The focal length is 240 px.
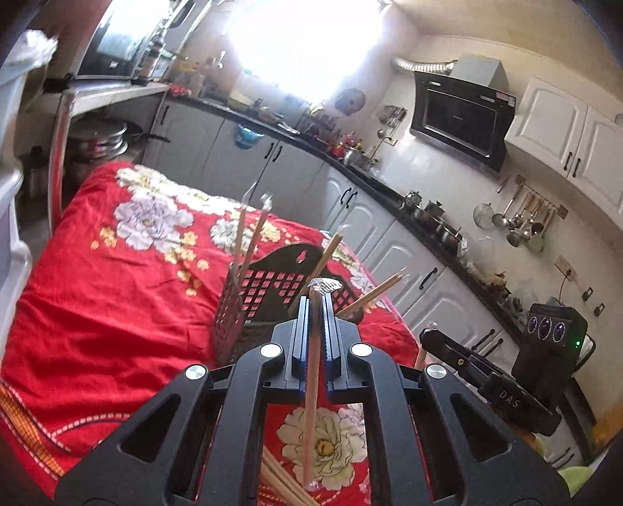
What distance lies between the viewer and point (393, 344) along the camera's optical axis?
0.451m

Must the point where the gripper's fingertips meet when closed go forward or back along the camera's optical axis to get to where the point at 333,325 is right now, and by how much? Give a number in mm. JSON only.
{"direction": "back", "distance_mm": 38}

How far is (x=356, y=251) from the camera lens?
137.9 cm

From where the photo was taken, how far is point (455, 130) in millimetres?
1323

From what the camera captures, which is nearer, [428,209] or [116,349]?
[116,349]

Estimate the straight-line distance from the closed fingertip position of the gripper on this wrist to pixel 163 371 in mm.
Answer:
205

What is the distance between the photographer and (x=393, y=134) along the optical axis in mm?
1941

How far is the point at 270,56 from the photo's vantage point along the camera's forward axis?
155.1 cm

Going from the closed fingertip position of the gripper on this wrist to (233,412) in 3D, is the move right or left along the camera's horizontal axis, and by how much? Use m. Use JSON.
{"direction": "left", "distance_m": 0.020}

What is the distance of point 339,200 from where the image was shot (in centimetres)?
156.4

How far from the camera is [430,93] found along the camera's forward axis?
4.488ft

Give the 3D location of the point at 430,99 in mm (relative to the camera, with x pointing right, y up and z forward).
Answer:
(911, 1127, 1400)

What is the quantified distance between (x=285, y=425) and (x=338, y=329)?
0.747 feet

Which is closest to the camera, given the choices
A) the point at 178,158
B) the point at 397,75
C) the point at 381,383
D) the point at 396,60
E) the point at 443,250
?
the point at 381,383

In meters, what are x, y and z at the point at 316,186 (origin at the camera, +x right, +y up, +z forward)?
(0.042, 0.471, 1.783)

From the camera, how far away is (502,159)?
105.4cm

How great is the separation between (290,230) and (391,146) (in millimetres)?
1738

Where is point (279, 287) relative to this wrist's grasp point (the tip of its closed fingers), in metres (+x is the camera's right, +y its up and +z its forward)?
(-0.040, -0.016, 0.174)

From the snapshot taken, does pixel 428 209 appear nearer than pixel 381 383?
No

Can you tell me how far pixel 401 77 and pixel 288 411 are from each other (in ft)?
9.077

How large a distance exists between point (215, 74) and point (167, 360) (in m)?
1.960

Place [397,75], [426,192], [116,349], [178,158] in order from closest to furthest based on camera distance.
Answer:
1. [116,349]
2. [178,158]
3. [426,192]
4. [397,75]

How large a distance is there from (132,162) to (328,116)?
5.702 ft

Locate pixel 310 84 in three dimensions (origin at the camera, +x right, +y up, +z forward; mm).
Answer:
(-3, 1489, 1821)

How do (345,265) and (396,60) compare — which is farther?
(396,60)

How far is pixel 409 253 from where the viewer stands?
110.2 cm

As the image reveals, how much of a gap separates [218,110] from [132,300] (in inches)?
53.38
